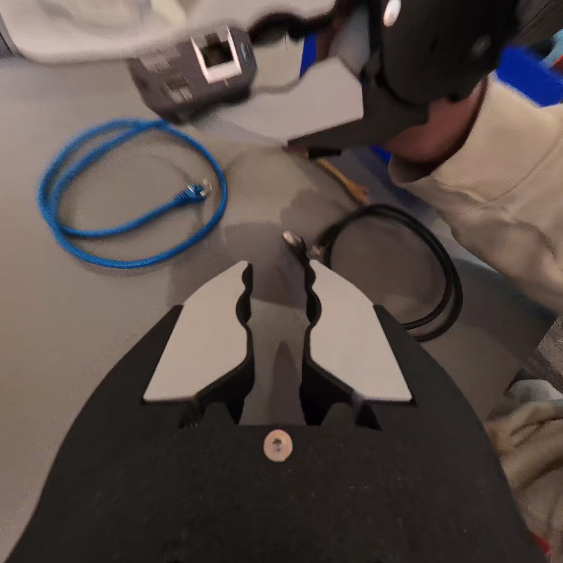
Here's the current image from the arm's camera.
The spot at pixel (308, 368) is how far from the camera in mm? Tell me briefly.
Maybe 71 millimetres.
The spot at pixel (254, 481) is how far from the camera in mm? Tell me briefly.
Maybe 44 millimetres.
The spot at pixel (432, 146) is how far from the camera in mm? Tell me briefly.
Maybe 153 millimetres.
The spot at pixel (491, 195) is how far from the camera in mm? Tell me briefly.
Maybe 164 millimetres.
The spot at pixel (28, 32) is how far from the camera in mm? Tell me briefly.
Maybe 281 millimetres.
The spot at pixel (199, 370) is how far from the camera in mm? Tell me briefly.
Maybe 68 millimetres.
Depth to the spot at pixel (525, 272), please. (Unit: mm) Tell me briefly.
Maybe 188 millimetres.
If you stretched a string from the spot at pixel (525, 272) straight to the spot at pixel (254, 481), how long would it be in mm? Tell me briefly.
They're about 250 millimetres apart.
